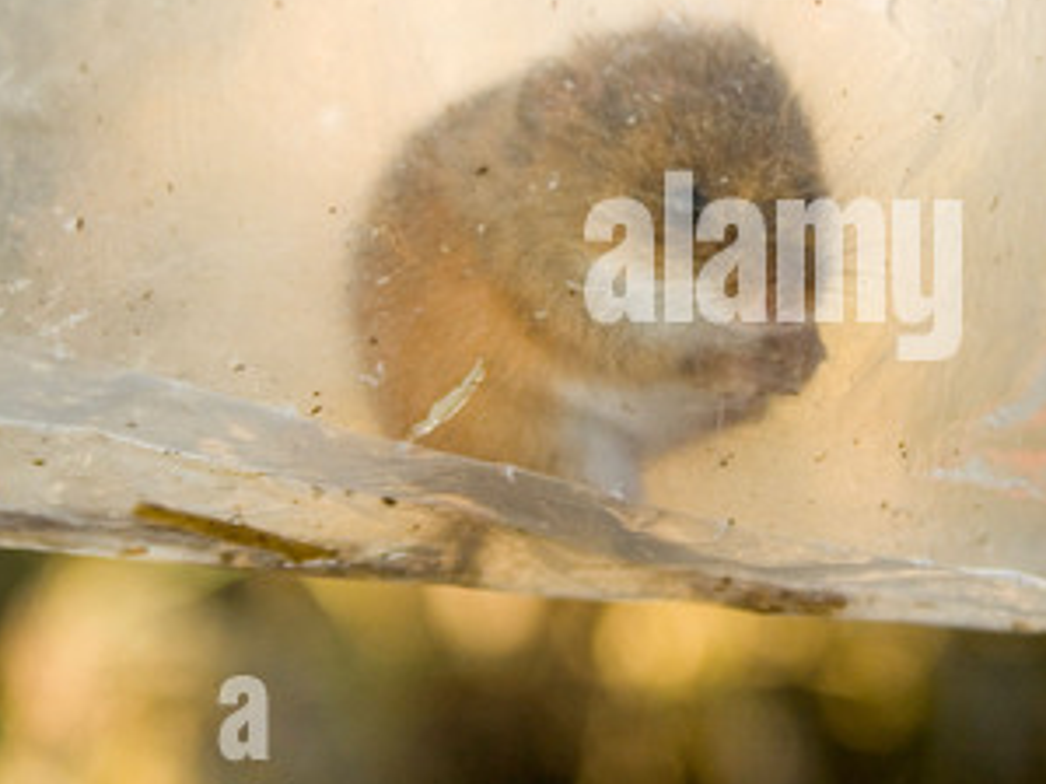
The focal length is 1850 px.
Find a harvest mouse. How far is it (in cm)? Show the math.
Pixel: (533, 257)
Opposite edges: (414, 439), (764, 50)
Size in pixels = sqrt((764 - 414)^2 + (439 - 50)^2) = 523 px
Real size: about 4.3 cm
Depth = focal length * real size / size in pixels = 1850 * 4.3 / 523 = 15.2 cm
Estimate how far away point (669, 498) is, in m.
0.158
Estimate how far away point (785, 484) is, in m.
0.160
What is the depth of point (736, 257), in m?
0.153
